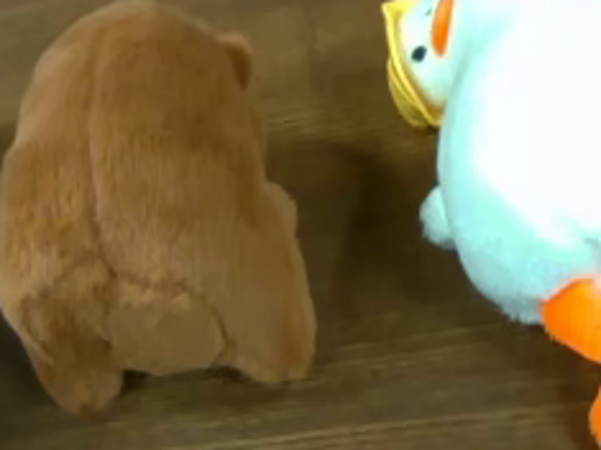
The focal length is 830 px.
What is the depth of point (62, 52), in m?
0.215
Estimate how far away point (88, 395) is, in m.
0.237
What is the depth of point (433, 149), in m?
0.284
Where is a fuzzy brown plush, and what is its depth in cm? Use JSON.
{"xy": [149, 267], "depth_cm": 19.5}
